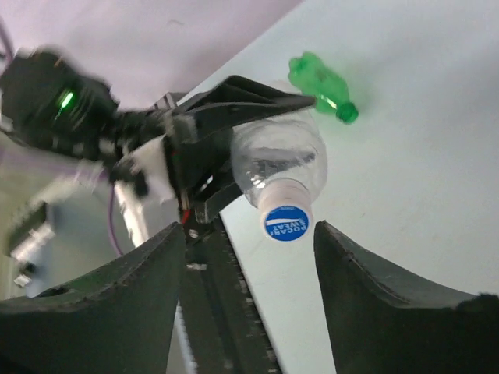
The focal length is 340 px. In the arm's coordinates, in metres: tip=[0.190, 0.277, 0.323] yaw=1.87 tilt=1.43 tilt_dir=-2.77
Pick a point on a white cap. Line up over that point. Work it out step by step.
White cap: at (284, 198)
Spot straight below the gripper: (377, 321)
Gap right in the image ≈ 0.006 m (measured in the arm's xy plane; from this camera angle, the point appears left of the landing spot)
Gap up in the image ≈ 0.027 m
Image right, in the arm's axes = (cos(yaw), sin(yaw)) = (cos(1.87), sin(1.87)) = (-0.295, 0.956)
Image up, in the arm's axes = (-sin(yaw), cos(yaw)) = (-0.956, -0.295)
Move = gap right × image right + gap up × image up = 0.006 × (-0.295, 0.956) + 0.027 × (-0.956, -0.295) = (-0.028, -0.002) m
Target = tip + move = (0.190, 0.277) + (-0.028, -0.002) = (0.162, 0.275) m
Distance to move = √((-0.028)² + (-0.002)²) = 0.028 m
Already lined up (within 0.02 m)? 0.028 ≥ 0.02, so no
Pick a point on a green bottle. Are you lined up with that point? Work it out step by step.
Green bottle: at (319, 82)
Spot straight below the gripper: (377, 321)
Gap right in the image ≈ -0.012 m
Gap up in the image ≈ 0.334 m
Image right, in the arm's axes = (cos(yaw), sin(yaw)) = (cos(1.87), sin(1.87)) = (-0.295, 0.956)
Image up, in the arm's axes = (-sin(yaw), cos(yaw)) = (-0.956, -0.295)
Move = gap right × image right + gap up × image up = -0.012 × (-0.295, 0.956) + 0.334 × (-0.956, -0.295) = (-0.316, -0.110) m
Target = tip + move = (0.190, 0.277) + (-0.316, -0.110) = (-0.126, 0.167) m
Distance to move = √((-0.316)² + (-0.110)²) = 0.335 m
Lined up (within 0.02 m)? 0.335 ≥ 0.02, so no
